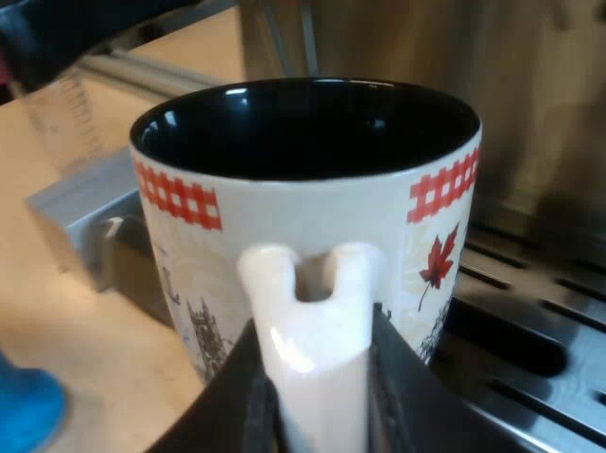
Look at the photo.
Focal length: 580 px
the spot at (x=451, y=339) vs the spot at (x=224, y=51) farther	The spot at (x=224, y=51).
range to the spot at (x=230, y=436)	3 in.
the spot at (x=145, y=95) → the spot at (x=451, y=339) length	19 in.
